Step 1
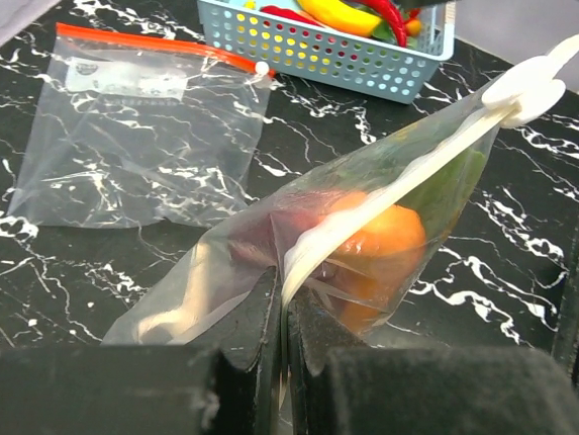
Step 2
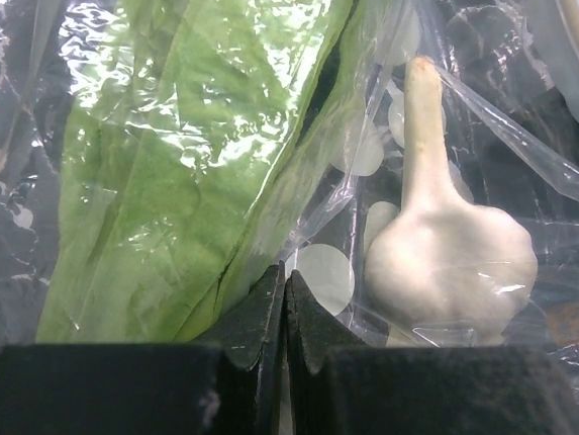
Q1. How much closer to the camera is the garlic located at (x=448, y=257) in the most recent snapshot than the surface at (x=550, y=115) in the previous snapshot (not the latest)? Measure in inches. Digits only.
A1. 15.5

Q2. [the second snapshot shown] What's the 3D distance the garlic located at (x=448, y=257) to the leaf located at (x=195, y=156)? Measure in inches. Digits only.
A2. 3.8

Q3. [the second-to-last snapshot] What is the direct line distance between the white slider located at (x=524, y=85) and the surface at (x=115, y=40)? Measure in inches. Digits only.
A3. 19.7

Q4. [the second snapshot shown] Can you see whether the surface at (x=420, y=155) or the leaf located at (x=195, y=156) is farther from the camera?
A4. surface at (x=420, y=155)

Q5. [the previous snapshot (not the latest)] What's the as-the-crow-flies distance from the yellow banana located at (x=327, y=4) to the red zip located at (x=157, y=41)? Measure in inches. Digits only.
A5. 9.0

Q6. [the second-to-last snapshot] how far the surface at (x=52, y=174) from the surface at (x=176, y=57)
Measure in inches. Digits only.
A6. 7.6

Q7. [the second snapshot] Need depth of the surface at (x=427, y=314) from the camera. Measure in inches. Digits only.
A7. 5.6

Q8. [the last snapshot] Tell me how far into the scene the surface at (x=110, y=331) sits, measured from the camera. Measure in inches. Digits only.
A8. 4.2

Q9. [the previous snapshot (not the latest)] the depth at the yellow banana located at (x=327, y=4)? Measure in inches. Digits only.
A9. 20.8

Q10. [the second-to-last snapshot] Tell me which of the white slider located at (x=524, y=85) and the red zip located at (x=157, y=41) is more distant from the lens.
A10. red zip

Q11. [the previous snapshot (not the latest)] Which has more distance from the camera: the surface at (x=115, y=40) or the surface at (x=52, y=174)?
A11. surface at (x=115, y=40)

